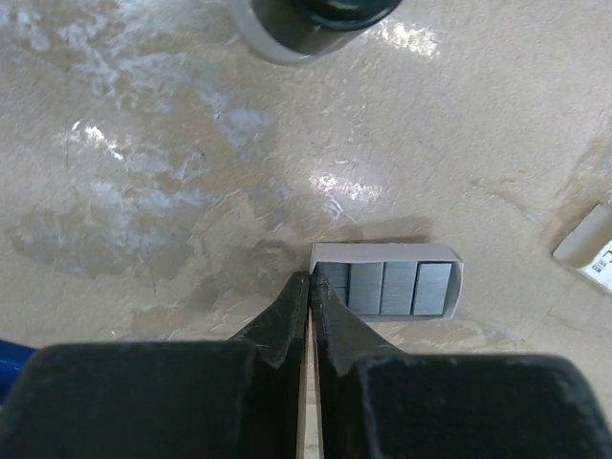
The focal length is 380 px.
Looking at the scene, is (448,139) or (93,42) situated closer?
(93,42)

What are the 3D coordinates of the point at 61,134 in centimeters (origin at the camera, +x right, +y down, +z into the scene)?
(-7.9, -3.2, 11.7)

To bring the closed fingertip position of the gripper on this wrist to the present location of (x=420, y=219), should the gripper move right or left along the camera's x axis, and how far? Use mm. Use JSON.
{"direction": "right", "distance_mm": 45}

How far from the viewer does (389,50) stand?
122mm

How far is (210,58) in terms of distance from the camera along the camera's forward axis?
11.5cm

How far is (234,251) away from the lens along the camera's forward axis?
146 millimetres

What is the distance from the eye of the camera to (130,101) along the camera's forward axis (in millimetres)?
116

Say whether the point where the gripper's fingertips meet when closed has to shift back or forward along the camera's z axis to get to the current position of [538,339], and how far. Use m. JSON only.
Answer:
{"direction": "forward", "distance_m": 0.053}

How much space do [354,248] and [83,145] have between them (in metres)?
0.101

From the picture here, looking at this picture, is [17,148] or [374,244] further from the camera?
[374,244]

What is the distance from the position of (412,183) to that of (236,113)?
2.77 inches

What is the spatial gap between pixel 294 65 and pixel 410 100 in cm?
4.2

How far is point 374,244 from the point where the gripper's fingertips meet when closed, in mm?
30

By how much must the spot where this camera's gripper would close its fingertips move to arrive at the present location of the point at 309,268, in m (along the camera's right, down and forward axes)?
(0.000, -0.004, 0.006)

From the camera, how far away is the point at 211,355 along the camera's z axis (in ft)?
0.110

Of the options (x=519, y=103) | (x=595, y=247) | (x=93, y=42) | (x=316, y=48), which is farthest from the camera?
(x=595, y=247)

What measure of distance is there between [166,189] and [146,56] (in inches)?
1.66

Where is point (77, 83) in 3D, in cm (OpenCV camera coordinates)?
(-7.1, -4.5, 11.1)

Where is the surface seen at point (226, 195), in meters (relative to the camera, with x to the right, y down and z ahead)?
(-0.031, -0.014, 0.135)

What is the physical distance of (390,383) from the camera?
1.25 inches

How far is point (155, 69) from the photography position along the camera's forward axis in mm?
113

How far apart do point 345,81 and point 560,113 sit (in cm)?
8.7

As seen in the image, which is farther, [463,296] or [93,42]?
[463,296]

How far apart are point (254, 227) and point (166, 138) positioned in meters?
0.044

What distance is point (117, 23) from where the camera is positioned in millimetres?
106

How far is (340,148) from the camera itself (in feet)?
0.442

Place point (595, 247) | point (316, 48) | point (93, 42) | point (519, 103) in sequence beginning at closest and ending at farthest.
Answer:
point (316, 48) < point (93, 42) < point (519, 103) < point (595, 247)
